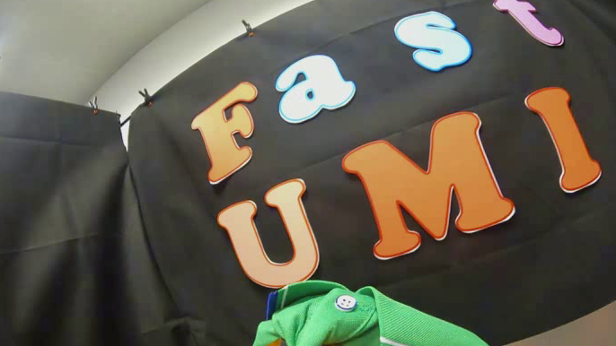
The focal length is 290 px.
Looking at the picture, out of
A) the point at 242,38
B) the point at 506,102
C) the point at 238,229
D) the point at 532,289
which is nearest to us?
the point at 532,289

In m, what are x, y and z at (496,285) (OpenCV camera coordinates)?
(0.512, 0.319, 0.616)

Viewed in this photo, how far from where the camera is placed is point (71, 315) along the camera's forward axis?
0.553 m

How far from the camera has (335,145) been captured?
88.4 centimetres

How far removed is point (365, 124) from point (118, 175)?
99.9 centimetres

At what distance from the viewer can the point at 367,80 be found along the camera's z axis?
0.903 m

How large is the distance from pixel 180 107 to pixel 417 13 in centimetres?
108.7

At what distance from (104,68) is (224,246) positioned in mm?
2065

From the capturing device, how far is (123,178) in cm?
108.5

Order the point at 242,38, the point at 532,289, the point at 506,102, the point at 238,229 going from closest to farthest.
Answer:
the point at 532,289
the point at 506,102
the point at 238,229
the point at 242,38

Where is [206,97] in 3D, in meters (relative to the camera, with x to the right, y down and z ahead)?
(-0.432, -0.392, 1.193)

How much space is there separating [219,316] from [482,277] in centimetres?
90.7

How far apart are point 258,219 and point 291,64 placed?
66.2 cm

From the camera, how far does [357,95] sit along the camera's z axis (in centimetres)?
90.4

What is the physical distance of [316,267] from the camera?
0.825m

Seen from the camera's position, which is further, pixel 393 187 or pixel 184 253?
pixel 184 253

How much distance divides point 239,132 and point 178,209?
0.422m

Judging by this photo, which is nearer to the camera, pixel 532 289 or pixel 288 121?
pixel 532 289

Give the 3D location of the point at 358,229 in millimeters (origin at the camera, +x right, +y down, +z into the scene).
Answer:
(142, 179, 795)

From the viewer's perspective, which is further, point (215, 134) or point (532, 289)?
point (215, 134)

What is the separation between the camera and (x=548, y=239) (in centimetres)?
58.2

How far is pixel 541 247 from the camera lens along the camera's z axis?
587 mm

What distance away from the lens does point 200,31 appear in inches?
60.19
